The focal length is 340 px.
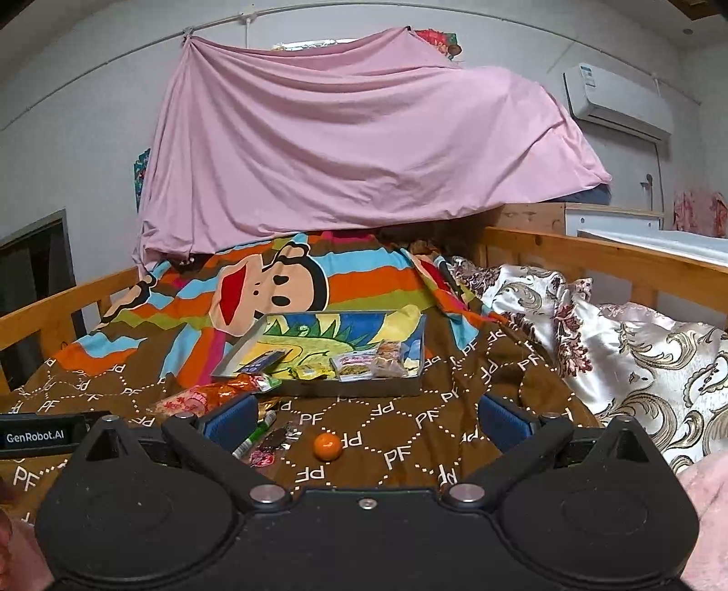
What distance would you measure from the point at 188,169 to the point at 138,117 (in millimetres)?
491

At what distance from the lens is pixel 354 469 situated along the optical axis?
0.337 m

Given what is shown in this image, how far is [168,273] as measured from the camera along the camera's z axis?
946 mm

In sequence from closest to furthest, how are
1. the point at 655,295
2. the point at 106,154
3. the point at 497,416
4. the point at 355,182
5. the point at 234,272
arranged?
the point at 497,416 → the point at 655,295 → the point at 234,272 → the point at 355,182 → the point at 106,154

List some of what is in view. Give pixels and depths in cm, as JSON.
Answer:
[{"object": "floral satin quilt", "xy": [637, 359], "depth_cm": 29.2}, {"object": "small orange", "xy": [328, 447], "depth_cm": 35.6}, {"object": "pink sheet", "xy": [355, 150], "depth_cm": 91.7}]

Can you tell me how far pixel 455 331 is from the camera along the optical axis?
2.021ft

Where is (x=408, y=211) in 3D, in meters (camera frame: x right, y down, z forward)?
(0.113, -0.287, 0.929)

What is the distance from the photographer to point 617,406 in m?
0.304

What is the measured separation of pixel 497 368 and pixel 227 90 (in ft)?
4.071

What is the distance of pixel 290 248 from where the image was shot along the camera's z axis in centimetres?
90.4

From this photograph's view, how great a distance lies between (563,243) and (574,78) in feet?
4.184

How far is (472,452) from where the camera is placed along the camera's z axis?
31.4 cm

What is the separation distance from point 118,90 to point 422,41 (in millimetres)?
1371

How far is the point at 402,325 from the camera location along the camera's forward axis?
0.666 m

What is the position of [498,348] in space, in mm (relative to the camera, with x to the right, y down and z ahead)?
(184, 49, 457)

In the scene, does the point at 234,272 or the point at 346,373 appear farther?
the point at 234,272

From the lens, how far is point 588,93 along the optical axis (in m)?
1.064

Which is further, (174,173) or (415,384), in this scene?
(174,173)
